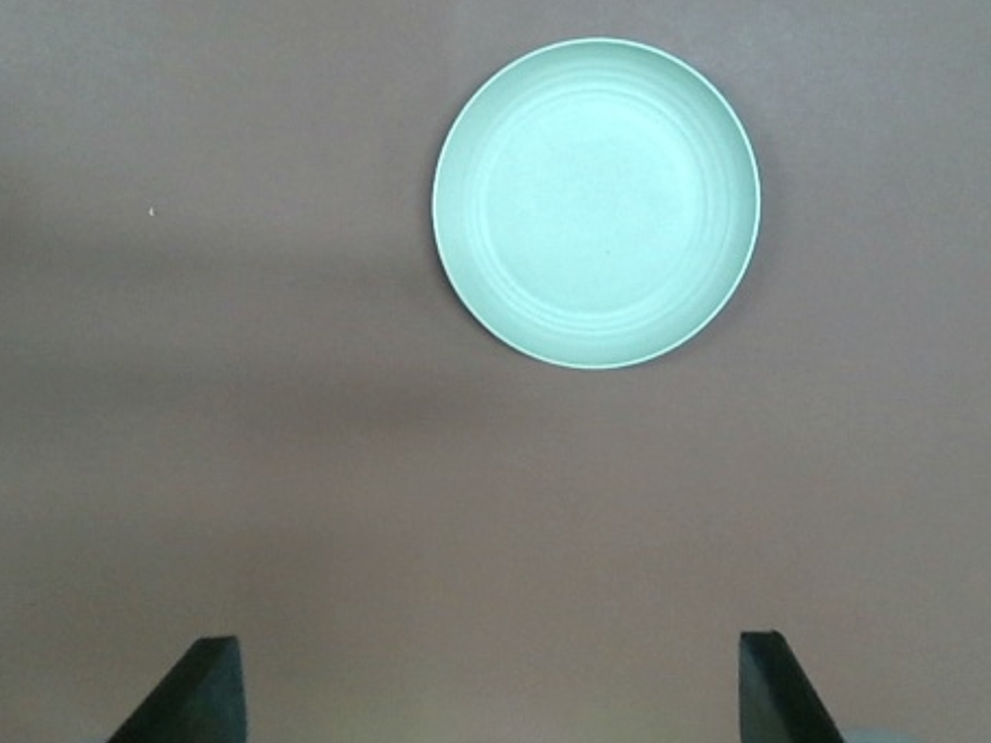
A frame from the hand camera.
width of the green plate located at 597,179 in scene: 22.4 cm
